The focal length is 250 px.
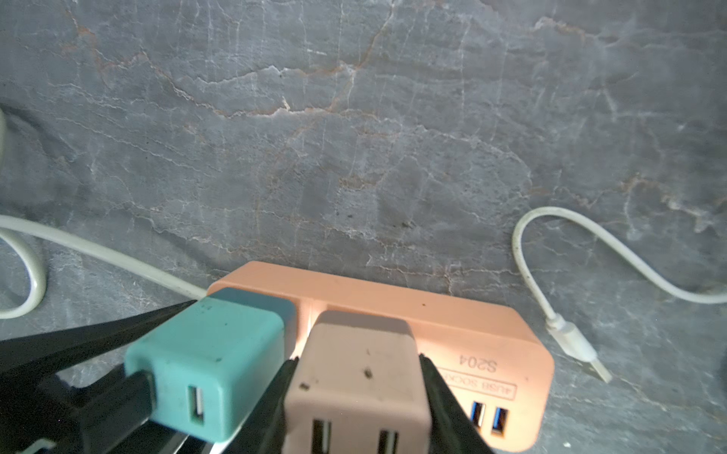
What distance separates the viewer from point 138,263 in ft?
0.573

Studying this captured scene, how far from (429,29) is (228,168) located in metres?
0.132

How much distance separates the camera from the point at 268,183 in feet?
0.495

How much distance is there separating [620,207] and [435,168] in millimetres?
85

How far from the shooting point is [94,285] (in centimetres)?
18.6

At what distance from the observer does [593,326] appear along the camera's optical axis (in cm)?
12.5

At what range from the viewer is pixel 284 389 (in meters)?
0.075

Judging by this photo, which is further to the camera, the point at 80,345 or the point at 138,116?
the point at 138,116

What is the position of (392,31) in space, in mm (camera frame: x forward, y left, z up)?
(129, -18, 92)

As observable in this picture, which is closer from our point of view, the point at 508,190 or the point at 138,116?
the point at 508,190

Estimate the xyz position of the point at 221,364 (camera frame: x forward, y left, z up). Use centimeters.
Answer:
(7.9, 4.2, -4.0)

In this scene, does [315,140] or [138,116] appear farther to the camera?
[138,116]

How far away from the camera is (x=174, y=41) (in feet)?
0.505

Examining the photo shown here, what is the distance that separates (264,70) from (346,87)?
0.050 m

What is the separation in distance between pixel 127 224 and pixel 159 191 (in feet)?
0.117

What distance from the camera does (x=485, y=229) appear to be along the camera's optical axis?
130 millimetres

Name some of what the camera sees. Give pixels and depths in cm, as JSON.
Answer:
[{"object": "grey table", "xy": [354, 157], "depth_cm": 13.9}, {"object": "orange power strip", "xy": [452, 327], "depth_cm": 10.2}]

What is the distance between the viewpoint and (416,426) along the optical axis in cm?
6.2
